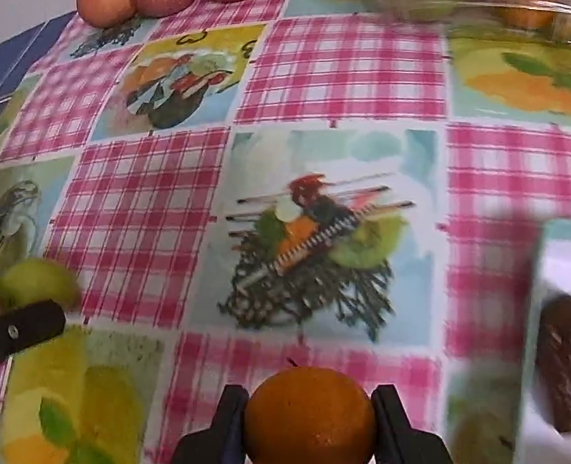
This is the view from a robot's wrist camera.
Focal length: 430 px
(1) In this picture, how far from the camera is the point at 166,341? Report lengths in centimeters. Round it.
Solution: 20 centimeters
(2) Order the point at 170,17 and the point at 341,7 by distance to the camera: which is closest?
Solution: the point at 341,7
(3) Can you estimate how far the point at 166,341 is from the point at 567,390? Report lengths in centimeters. Round it.
Solution: 18 centimeters
(4) For my depth test, please say which of the point at 200,250 and the point at 42,110 is the farther object.
Solution: the point at 42,110
(5) The point at 122,359 and the point at 567,390: which one is nearer to the camera?
Solution: the point at 567,390
(6) Let me check the distance from the point at 42,110 to the point at 170,17. Report lengths in centimeters. Round it.
Solution: 15 centimeters
